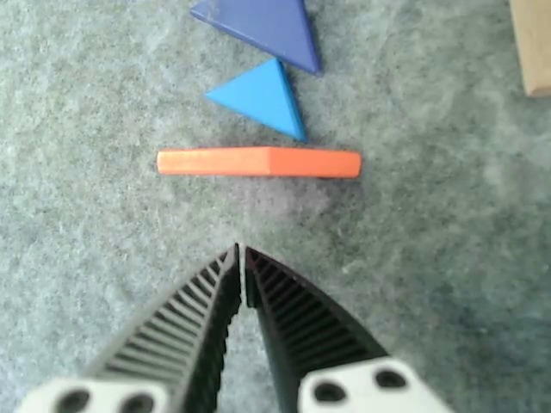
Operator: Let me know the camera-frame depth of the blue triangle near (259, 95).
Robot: 166 mm
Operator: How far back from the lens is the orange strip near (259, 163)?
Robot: 137 mm
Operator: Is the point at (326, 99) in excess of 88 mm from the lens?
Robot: yes
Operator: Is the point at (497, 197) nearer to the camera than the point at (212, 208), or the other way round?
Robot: the point at (497, 197)
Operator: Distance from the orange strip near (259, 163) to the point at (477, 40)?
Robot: 93 mm
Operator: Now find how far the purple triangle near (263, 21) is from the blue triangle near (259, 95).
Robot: 32 mm
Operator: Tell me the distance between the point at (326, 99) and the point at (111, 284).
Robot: 142 mm
